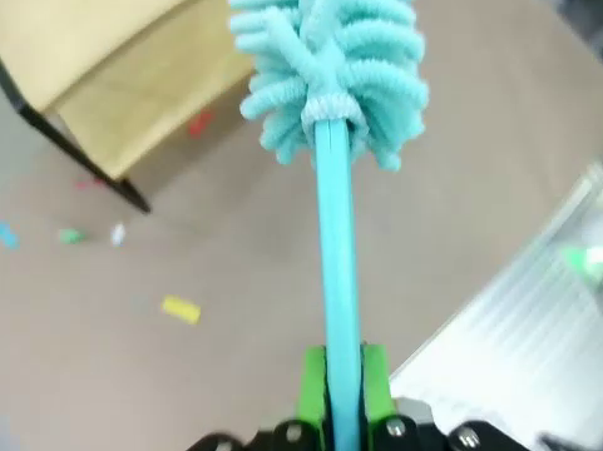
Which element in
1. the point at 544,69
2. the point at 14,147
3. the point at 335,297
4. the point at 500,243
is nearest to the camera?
the point at 335,297

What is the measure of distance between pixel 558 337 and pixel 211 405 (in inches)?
25.33

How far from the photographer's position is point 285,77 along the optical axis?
0.436 feet

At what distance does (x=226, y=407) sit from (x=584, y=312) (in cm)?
69.7

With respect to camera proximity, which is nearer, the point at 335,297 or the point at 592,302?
the point at 335,297

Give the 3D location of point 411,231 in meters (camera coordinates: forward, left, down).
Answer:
(0.629, -0.155, 0.007)

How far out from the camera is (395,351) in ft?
1.966

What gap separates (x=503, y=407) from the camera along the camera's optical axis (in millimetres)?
730

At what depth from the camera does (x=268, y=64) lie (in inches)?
5.27

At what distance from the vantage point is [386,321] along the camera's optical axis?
1.986 feet

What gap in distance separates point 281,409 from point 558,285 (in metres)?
0.577

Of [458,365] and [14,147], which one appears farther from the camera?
[14,147]

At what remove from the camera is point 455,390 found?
0.733m

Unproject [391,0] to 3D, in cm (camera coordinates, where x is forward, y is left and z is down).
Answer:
(12.4, -2.7, -6.8)

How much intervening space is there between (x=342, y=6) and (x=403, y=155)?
1.785 feet

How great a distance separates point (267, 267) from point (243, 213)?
8.0 centimetres

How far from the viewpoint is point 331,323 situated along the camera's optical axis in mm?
123

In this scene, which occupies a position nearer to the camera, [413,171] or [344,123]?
[344,123]

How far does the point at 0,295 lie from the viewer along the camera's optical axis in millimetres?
577

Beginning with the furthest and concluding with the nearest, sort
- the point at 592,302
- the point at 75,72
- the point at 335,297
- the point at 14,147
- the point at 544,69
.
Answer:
the point at 14,147 → the point at 592,302 → the point at 544,69 → the point at 75,72 → the point at 335,297

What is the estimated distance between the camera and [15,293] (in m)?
0.580

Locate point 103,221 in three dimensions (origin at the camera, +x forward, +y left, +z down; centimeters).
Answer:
(60.6, 28.1, -0.8)

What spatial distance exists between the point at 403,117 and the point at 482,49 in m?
0.684
